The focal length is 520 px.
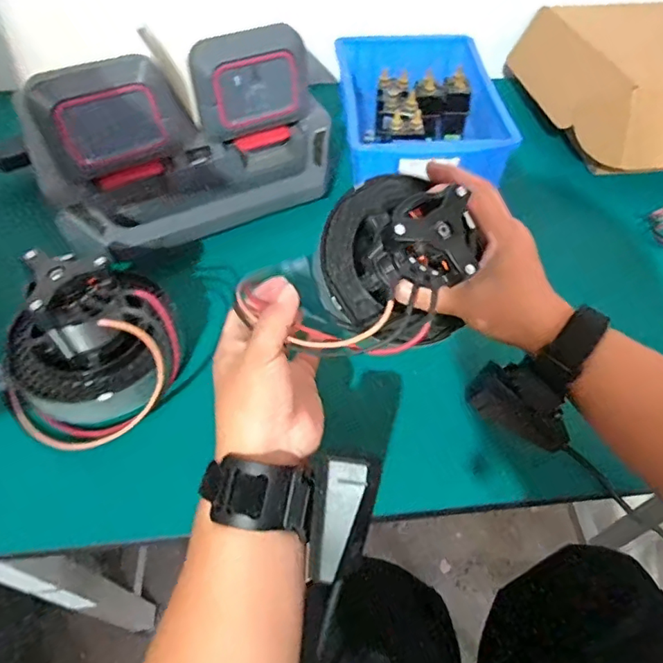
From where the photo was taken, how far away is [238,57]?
468 millimetres

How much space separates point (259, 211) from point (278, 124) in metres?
0.088

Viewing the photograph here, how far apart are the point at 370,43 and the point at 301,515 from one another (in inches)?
23.14

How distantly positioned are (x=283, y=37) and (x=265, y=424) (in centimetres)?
35.9

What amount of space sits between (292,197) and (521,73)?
0.372 meters

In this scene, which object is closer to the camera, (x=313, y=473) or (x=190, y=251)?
(x=313, y=473)

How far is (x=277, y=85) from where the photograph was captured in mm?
494

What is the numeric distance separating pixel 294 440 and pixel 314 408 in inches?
1.54

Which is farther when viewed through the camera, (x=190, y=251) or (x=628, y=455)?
(x=190, y=251)

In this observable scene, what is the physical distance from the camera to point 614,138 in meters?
0.549

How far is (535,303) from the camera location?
1.074 ft

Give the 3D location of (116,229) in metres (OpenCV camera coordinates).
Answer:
(-0.195, -0.093, 0.487)

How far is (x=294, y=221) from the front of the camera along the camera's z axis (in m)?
0.567

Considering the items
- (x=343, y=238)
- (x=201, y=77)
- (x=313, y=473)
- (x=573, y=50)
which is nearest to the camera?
(x=313, y=473)

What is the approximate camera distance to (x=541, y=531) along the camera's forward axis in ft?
3.441

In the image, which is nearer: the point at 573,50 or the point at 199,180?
the point at 199,180

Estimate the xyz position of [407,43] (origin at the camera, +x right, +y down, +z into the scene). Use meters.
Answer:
(0.097, -0.364, 0.649)

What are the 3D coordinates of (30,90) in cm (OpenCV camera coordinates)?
(-23.6, -19.0, 42.6)

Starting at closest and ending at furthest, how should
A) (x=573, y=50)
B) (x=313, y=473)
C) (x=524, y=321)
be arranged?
(x=313, y=473)
(x=524, y=321)
(x=573, y=50)

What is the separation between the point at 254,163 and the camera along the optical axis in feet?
1.794

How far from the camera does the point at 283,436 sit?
0.304m

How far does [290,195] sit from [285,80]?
108 millimetres

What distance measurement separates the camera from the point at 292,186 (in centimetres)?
54.4
